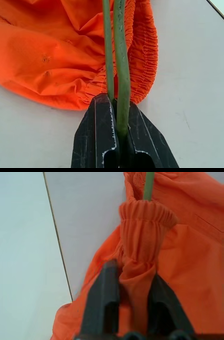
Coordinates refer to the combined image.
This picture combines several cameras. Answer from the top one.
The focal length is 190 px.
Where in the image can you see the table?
(203,84)

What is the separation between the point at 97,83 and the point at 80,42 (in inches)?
1.55

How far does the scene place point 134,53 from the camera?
0.119 metres

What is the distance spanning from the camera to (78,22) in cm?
14.2

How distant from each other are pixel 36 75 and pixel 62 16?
0.187 feet

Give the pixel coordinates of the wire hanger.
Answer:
(120, 62)

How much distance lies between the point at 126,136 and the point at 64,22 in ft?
0.367

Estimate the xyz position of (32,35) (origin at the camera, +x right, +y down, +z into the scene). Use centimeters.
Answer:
(-5.5, -3.3, 12.3)

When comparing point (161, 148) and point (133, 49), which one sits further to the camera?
point (133, 49)

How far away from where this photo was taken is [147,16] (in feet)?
0.388

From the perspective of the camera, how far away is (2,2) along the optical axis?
5.81 inches

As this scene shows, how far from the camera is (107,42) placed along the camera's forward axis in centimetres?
9.1

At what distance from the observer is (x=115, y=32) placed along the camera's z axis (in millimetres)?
69

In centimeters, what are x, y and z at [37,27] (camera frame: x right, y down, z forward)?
(-5.9, -4.5, 14.3)

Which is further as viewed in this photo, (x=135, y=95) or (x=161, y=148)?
(x=135, y=95)

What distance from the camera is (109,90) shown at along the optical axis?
0.087 m

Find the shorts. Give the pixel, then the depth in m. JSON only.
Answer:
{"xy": [40, 43], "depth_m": 0.123}

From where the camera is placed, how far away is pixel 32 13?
0.483 ft

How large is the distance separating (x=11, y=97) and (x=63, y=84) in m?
0.043
